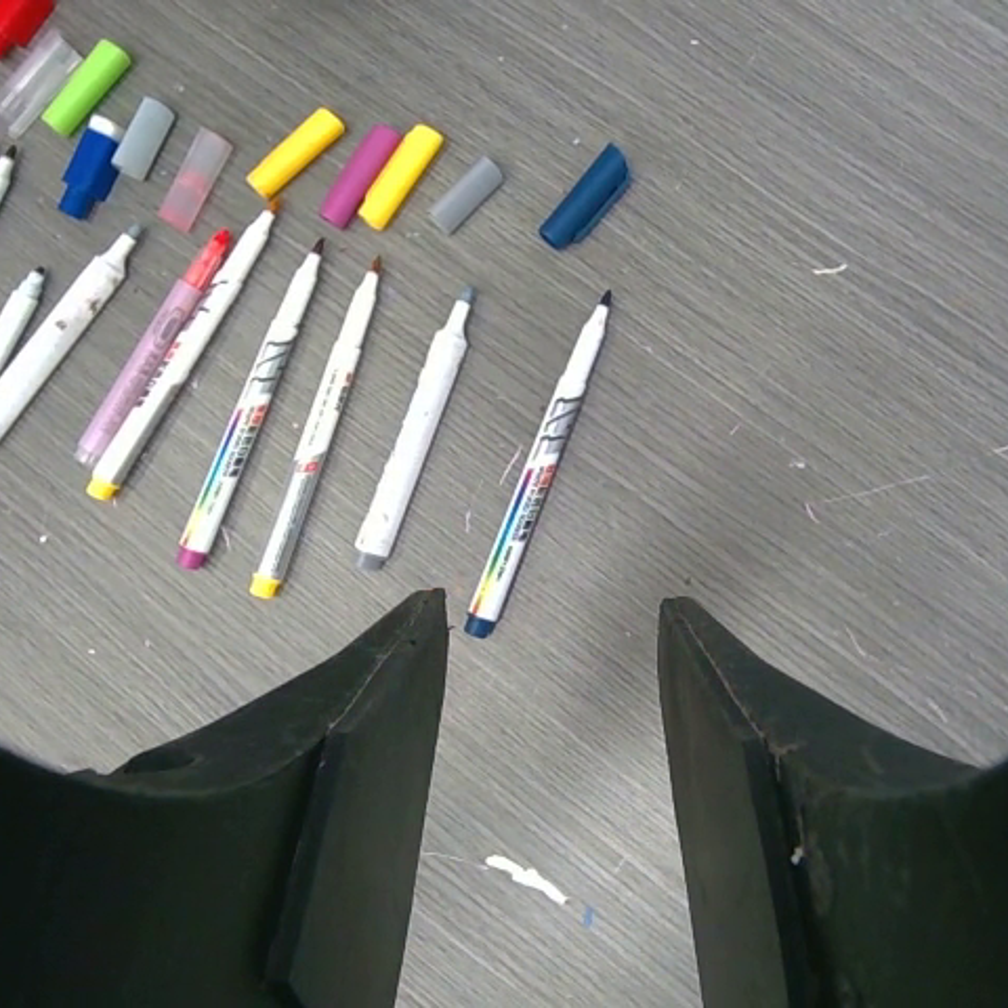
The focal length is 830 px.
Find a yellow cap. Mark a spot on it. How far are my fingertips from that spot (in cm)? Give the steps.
Where the fingertips would meet: pixel (550, 612), depth: about 14.9 cm
Yellow cap: pixel (421, 145), depth: about 30.8 cm
Forward = object depth - fingertip depth = 30.8 - 14.9 = 15.9 cm
Right of the fingertips: about -5.1 cm
Down from the fingertips: about -15.6 cm
Distance = sqrt(forward^2 + right^2 + down^2) = sqrt(15.9^2 + (-5.1)^2 + (-15.6)^2) = 22.9 cm
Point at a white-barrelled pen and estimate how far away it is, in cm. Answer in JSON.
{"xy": [19, 305], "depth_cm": 32.4}
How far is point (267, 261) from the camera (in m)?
0.322
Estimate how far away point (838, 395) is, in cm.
29.7
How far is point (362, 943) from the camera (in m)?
0.088
